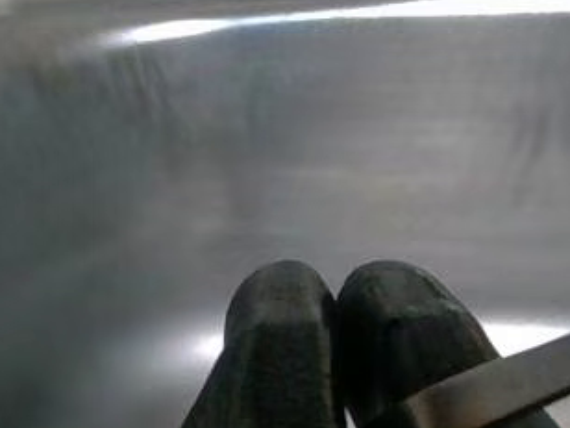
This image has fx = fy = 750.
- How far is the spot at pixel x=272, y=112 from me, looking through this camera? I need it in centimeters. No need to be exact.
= 32
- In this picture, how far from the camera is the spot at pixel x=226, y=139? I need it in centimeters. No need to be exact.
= 32
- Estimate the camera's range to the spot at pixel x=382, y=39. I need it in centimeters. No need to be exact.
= 30
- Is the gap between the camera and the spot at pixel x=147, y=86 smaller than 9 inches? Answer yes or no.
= No
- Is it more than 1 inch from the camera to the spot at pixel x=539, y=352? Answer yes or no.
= Yes
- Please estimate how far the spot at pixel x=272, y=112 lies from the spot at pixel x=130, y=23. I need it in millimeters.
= 69
